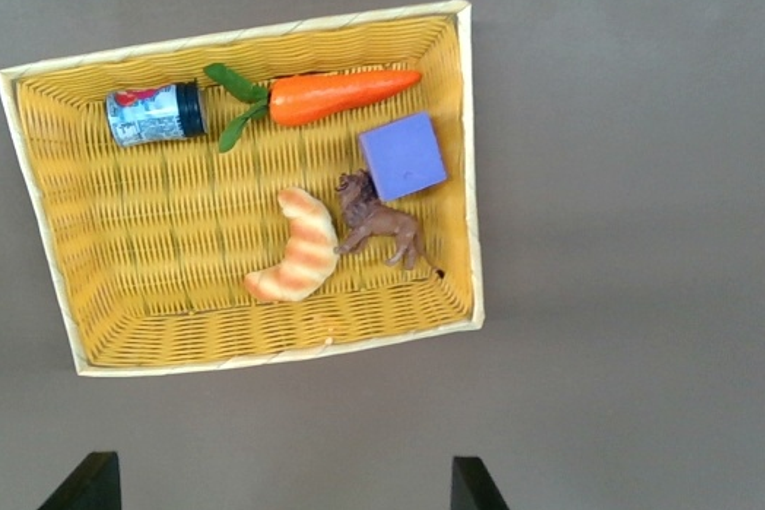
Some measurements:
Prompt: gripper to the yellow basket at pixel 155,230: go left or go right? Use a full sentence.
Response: The yellow basket at pixel 155,230 is positioned to the gripper's left.

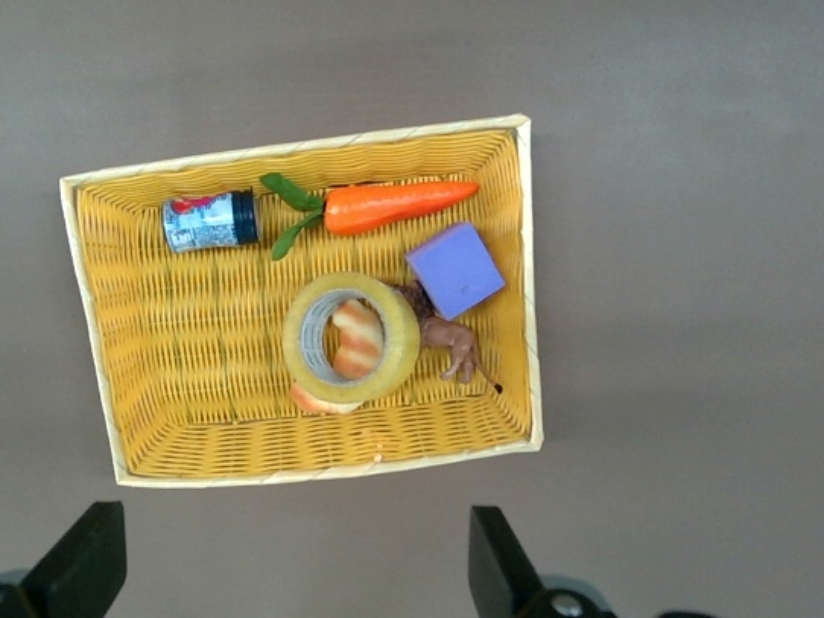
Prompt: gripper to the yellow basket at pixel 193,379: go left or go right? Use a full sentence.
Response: The yellow basket at pixel 193,379 is positioned to the gripper's left.

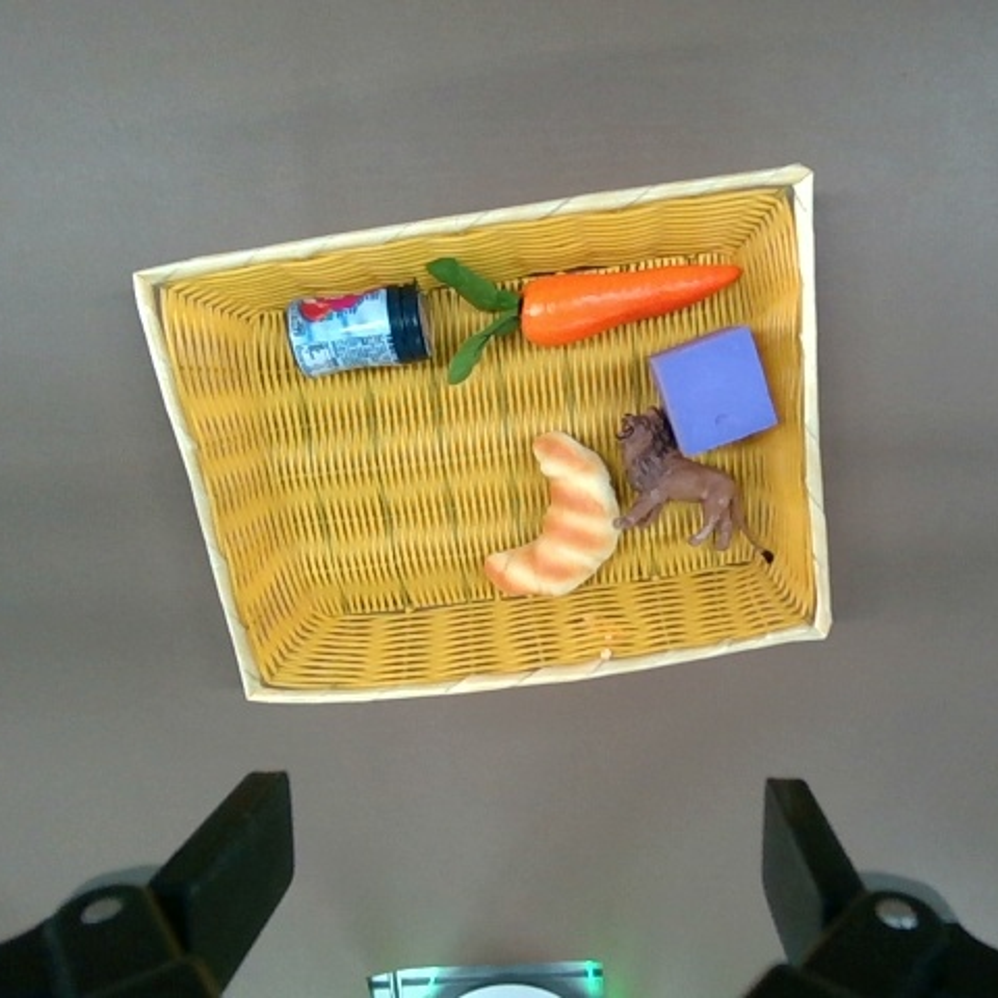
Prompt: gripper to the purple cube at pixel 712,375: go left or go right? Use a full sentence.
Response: The purple cube at pixel 712,375 is positioned to the gripper's right.

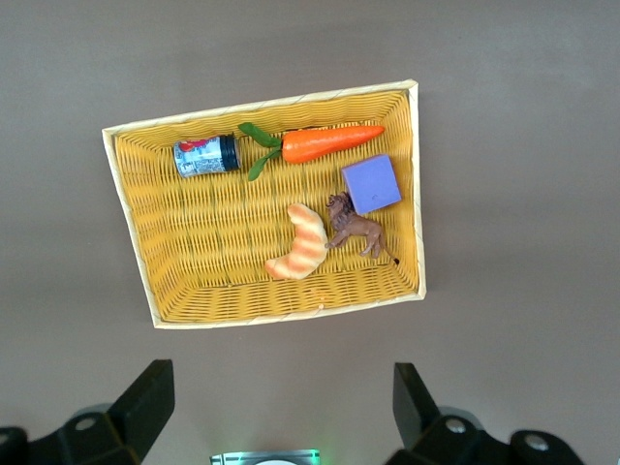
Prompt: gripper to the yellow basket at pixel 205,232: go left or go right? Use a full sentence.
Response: The yellow basket at pixel 205,232 is positioned to the gripper's left.

